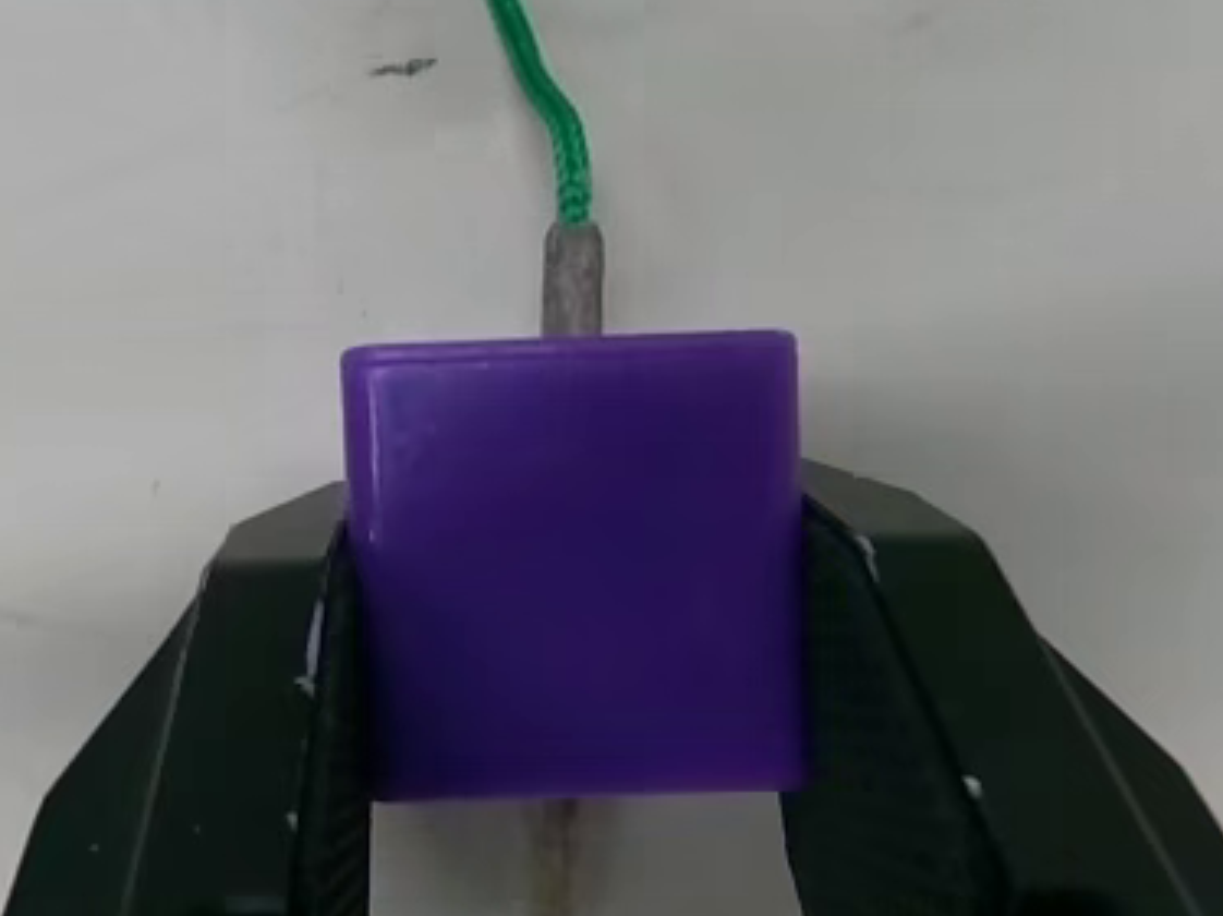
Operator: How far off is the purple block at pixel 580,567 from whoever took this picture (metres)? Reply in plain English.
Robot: The purple block at pixel 580,567 lies at roughly 0.079 metres from the camera.
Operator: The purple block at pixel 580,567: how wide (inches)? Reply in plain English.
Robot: In reality, the purple block at pixel 580,567 is 1.1 inches wide.
